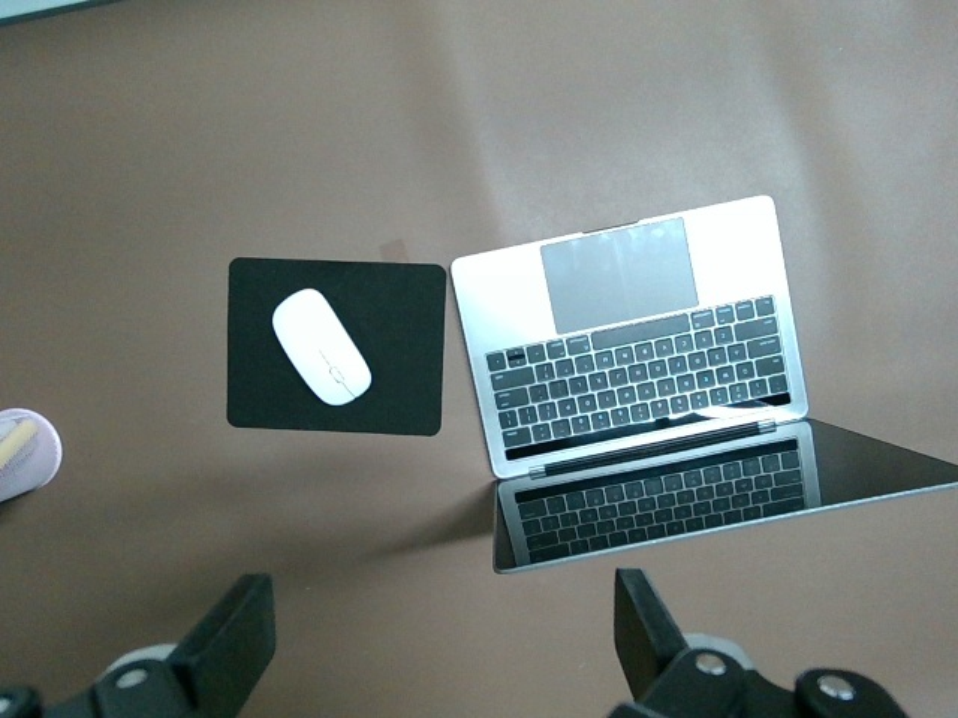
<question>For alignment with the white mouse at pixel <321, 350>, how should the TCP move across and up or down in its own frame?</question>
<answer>left 13.8cm and up 4.4cm</answer>
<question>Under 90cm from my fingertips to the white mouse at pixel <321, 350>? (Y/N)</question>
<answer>Y</answer>
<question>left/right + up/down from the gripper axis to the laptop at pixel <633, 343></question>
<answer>right 14.9cm and up 5.0cm</answer>
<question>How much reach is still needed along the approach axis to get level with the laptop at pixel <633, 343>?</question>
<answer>about 37.9cm</answer>
